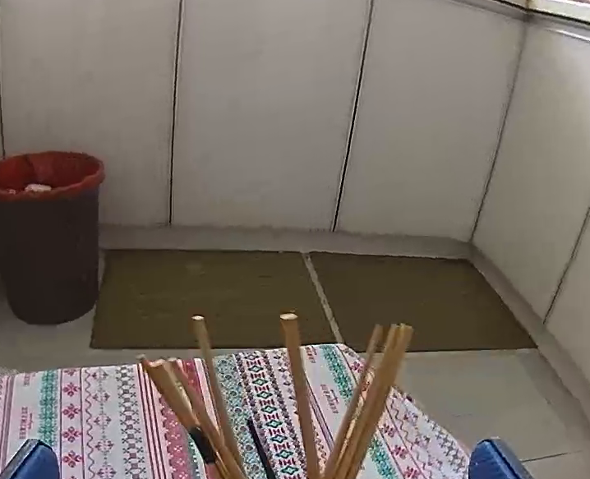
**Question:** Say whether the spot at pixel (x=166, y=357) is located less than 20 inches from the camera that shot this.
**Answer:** no

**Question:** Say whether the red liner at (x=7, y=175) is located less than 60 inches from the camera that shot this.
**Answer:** yes

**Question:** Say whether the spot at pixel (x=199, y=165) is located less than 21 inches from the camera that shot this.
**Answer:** no

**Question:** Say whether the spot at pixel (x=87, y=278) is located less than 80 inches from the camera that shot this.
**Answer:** yes

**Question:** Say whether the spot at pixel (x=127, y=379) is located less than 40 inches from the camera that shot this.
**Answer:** yes

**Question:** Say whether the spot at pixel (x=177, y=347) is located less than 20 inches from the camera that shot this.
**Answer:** no

